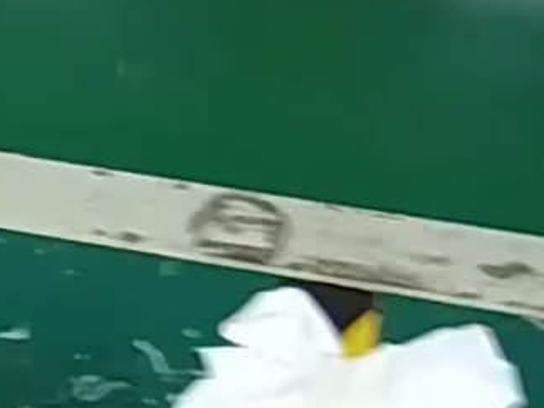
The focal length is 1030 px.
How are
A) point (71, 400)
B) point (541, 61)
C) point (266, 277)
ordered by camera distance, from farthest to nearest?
point (541, 61) → point (266, 277) → point (71, 400)

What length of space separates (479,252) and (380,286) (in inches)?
1.86

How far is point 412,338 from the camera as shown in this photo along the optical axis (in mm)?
394

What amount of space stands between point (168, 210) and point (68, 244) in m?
0.045

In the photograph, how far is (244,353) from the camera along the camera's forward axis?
1.249 feet

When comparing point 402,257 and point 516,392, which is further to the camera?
point 402,257

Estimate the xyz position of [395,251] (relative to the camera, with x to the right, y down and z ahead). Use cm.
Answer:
(5.0, 1.9, 42.2)

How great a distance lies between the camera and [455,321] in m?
0.406

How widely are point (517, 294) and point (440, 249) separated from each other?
0.036 m

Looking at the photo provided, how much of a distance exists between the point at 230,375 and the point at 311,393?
0.030m

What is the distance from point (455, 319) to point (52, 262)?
0.161 metres

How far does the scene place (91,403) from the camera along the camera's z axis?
36.9 cm

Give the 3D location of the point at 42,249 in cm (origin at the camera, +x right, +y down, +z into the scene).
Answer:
(-9.4, 1.9, 41.4)

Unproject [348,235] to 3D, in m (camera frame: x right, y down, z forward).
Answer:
(0.031, 0.013, 0.428)

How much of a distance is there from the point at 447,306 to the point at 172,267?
109 mm

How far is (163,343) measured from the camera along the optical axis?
385 millimetres

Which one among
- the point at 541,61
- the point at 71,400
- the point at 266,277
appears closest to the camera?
the point at 71,400

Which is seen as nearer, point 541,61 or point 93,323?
point 93,323

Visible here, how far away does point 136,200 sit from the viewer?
436mm

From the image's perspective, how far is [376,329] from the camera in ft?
1.302

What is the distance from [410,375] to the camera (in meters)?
0.379

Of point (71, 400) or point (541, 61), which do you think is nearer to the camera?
point (71, 400)

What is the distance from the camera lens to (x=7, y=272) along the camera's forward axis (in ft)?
1.324
